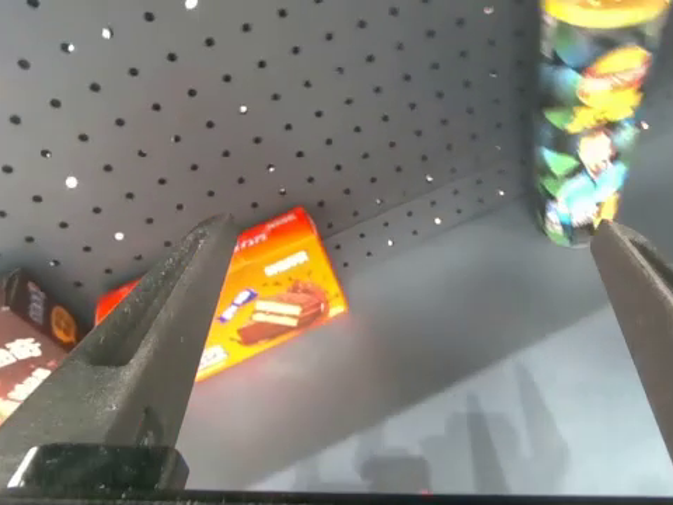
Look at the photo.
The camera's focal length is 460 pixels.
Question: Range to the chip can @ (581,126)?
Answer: 32.8 centimetres

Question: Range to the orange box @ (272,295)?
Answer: 39.0 centimetres

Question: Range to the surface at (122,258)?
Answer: 38.1 centimetres

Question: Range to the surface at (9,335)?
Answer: 33.2 centimetres

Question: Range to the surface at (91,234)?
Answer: 36.1 centimetres

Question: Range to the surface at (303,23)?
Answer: 31.6 centimetres

